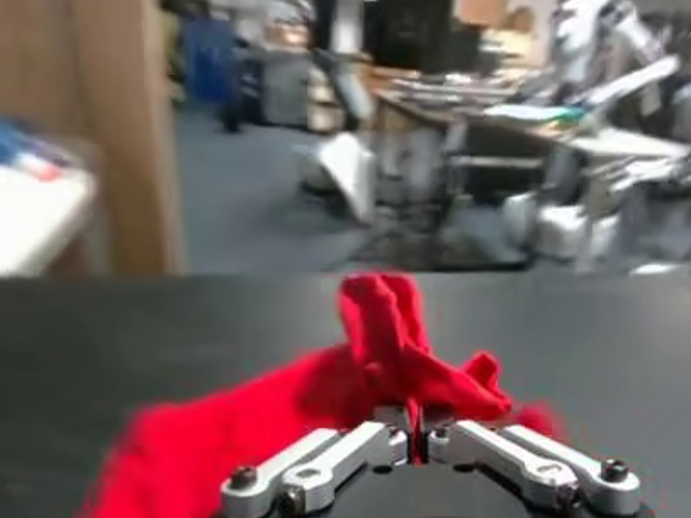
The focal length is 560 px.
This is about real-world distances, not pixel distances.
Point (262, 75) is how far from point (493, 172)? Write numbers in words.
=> Three hundred twenty-two centimetres.
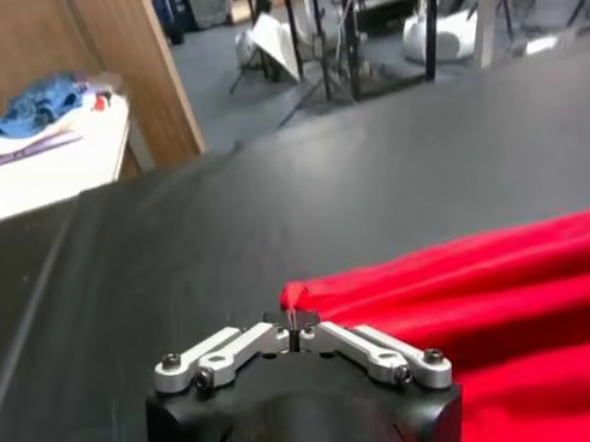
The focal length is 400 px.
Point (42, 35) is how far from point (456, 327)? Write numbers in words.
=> One hundred thirty centimetres.
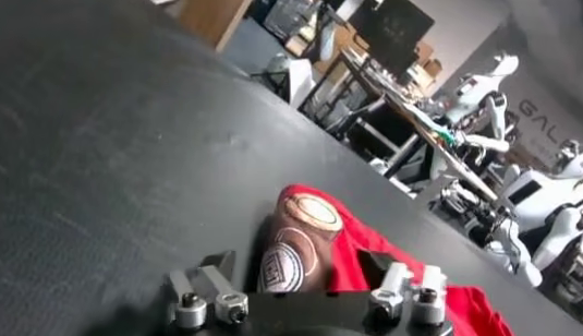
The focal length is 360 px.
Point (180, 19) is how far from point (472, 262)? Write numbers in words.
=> Ninety-eight centimetres.
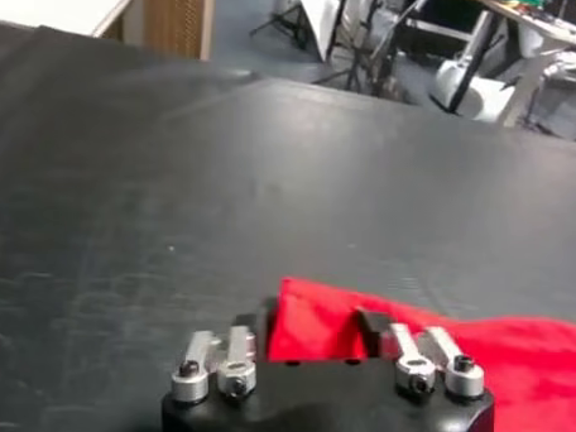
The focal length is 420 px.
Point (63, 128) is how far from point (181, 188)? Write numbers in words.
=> Eleven centimetres.
